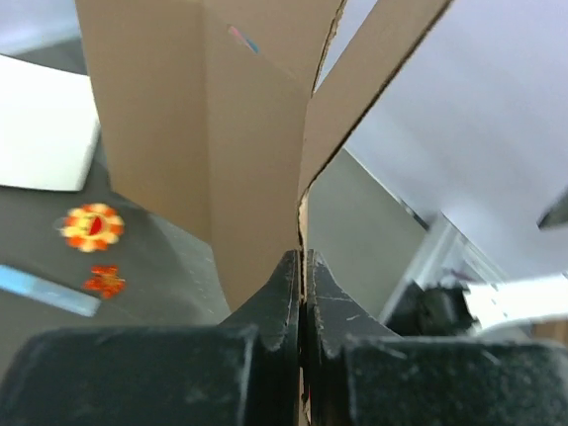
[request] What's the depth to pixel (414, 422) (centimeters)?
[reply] 2.9 cm
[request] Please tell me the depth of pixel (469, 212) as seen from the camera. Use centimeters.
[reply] 80.7 cm
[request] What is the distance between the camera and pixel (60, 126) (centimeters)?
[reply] 56.5 cm
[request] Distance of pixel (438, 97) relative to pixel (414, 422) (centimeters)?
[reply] 76.9 cm
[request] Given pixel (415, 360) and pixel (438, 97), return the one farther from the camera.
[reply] Pixel (438, 97)
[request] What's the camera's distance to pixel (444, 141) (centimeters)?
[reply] 74.8 cm
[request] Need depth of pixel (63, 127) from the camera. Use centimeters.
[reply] 56.4 cm
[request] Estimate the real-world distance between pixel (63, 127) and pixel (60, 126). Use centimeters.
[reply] 0.5 cm
